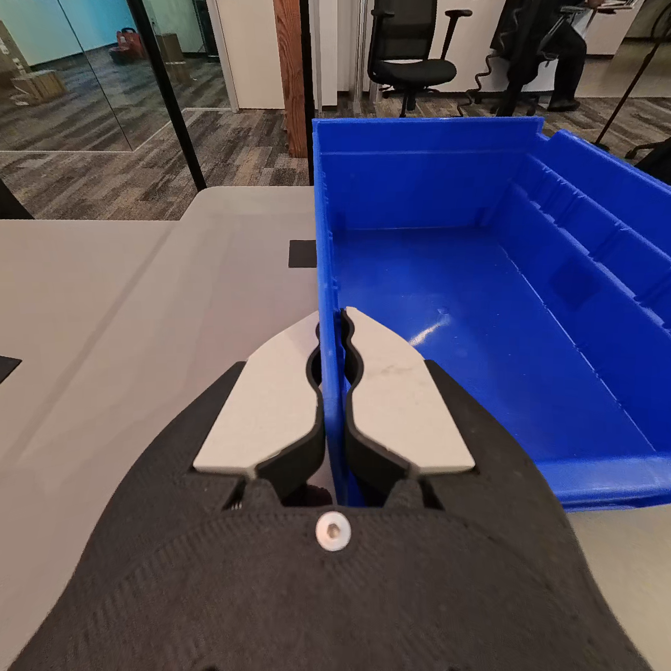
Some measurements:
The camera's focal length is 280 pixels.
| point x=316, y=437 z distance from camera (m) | 0.070 |
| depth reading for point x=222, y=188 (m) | 0.394 |
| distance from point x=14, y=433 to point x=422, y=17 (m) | 3.024 |
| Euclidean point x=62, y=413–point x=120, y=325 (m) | 0.078 |
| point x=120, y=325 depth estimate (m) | 0.238 |
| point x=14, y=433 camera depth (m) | 0.224 |
